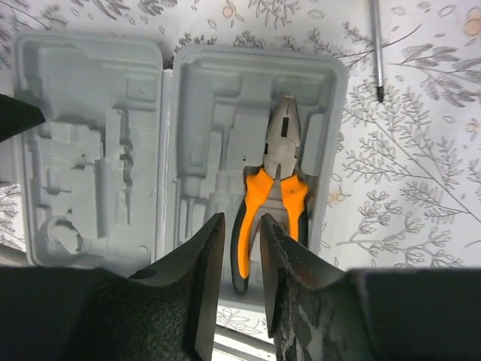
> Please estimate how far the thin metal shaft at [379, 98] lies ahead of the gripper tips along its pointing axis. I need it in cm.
10.4 cm.
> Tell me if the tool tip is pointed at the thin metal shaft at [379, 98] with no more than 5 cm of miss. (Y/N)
N.
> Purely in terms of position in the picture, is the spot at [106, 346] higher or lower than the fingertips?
Lower.
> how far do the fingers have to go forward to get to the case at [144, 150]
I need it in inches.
3.9 in.
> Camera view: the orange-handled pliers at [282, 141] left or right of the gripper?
Right.
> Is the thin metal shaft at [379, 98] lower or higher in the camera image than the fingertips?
Higher.
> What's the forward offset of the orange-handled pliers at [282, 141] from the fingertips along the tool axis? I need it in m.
0.078 m.
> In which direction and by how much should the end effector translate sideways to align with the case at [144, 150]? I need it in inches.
Left: 3.3 in.
